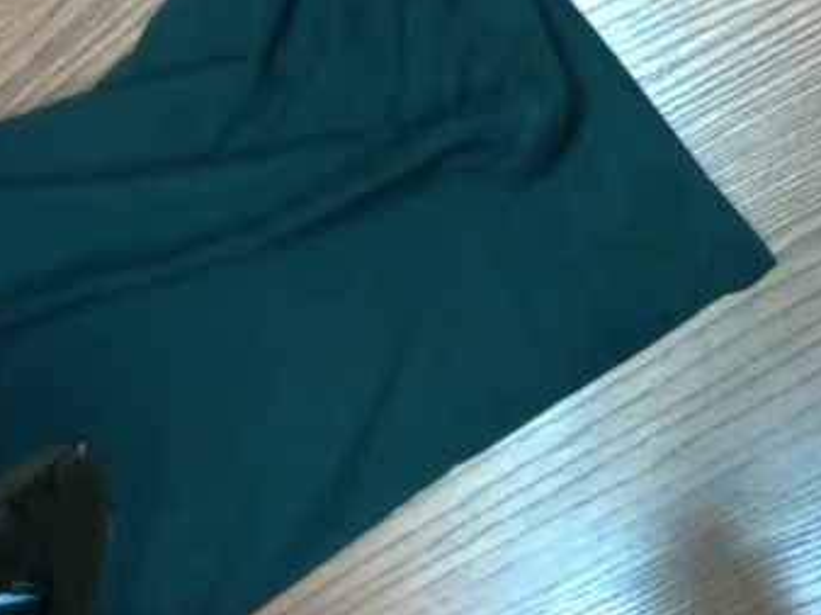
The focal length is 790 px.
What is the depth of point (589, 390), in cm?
37.4
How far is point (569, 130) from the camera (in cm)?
37.4
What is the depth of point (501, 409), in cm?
38.1
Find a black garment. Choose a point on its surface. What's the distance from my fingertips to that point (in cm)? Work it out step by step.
Where the fingertips would meet: pixel (472, 488), depth ≈ 9.5 cm
Black garment: pixel (263, 273), depth ≈ 40.3 cm
Ahead = object depth - fingertip depth = 40.3 - 9.5 = 30.8 cm
Right of the fingertips ≈ -10.7 cm
Down from the fingertips ≈ 0.4 cm
Straight-line distance = √(ahead² + right² + down²) = √(30.8² + (-10.7)² + 0.4²) = 32.6 cm
